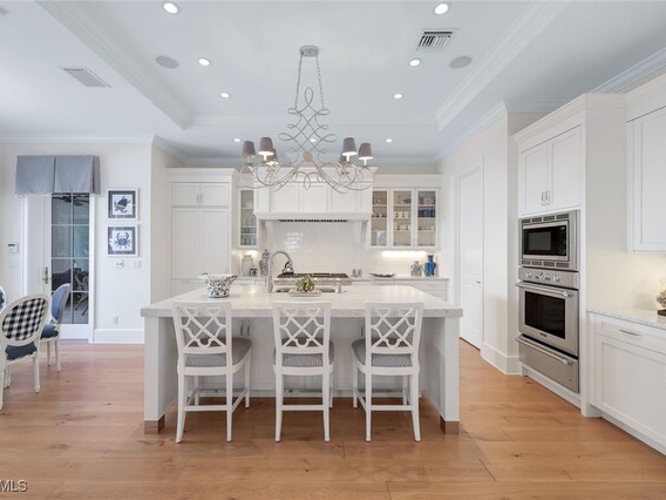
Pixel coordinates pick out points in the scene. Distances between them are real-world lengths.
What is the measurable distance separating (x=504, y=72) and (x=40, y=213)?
5965 millimetres

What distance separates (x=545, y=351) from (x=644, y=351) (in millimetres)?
892

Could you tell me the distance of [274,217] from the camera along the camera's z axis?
5.36 metres

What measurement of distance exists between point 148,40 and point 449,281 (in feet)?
15.3

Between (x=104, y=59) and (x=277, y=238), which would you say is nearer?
(x=104, y=59)

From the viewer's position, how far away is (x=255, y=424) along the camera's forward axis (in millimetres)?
2622

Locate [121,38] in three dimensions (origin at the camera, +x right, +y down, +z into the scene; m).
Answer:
(-1.69, -1.69, 2.74)

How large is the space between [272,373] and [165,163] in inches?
149

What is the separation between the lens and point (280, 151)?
5.41 meters

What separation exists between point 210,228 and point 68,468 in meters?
3.54

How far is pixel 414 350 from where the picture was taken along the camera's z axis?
7.92ft

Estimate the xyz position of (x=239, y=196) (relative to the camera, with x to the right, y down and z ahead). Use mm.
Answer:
(-1494, -852, 5545)

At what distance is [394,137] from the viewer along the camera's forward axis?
485 centimetres

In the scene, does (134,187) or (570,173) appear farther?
(134,187)

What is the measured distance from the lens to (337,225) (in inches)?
229

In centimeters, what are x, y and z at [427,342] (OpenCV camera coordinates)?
(80, 78, 300)

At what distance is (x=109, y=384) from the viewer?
338 centimetres

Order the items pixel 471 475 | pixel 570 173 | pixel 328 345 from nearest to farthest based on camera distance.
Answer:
pixel 471 475 → pixel 328 345 → pixel 570 173

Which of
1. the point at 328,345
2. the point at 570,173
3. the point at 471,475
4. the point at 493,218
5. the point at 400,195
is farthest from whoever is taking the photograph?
the point at 400,195

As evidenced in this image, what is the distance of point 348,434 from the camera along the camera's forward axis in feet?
8.19

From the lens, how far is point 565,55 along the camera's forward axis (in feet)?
9.44

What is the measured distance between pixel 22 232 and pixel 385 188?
207 inches

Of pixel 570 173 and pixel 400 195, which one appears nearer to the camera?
pixel 570 173
